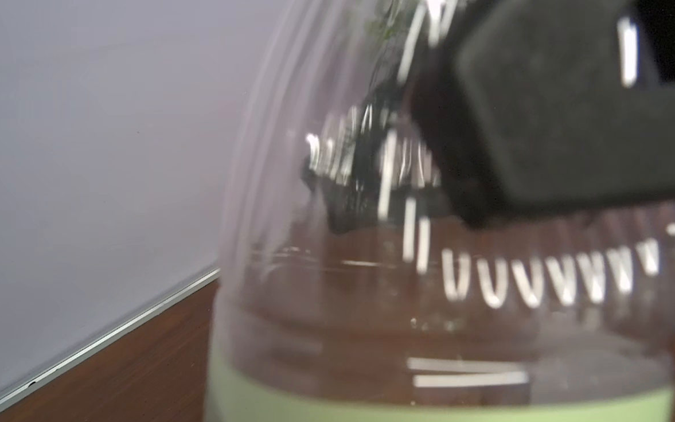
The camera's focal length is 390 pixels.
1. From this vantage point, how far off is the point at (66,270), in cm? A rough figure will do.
Close to 46 centimetres.
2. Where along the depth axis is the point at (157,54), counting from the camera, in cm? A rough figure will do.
Looks like 45 centimetres.
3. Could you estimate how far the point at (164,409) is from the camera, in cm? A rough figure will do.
It's roughly 40 centimetres from the lens.
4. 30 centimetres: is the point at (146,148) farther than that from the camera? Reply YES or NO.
YES
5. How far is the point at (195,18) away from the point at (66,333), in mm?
The distance is about 377 millimetres.
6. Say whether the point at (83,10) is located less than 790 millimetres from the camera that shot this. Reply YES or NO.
YES
